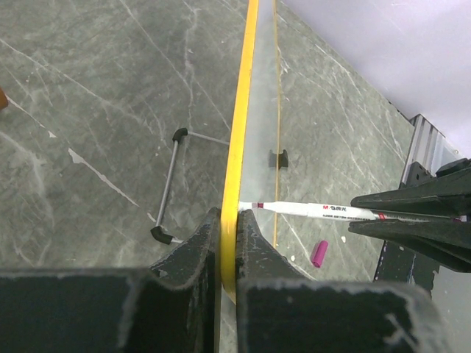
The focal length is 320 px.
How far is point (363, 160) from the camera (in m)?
0.60
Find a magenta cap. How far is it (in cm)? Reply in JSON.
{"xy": [321, 246], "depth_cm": 45.9}
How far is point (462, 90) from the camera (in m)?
0.72
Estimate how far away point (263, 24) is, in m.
0.21
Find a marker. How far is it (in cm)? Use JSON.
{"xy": [347, 213], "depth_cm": 20.6}
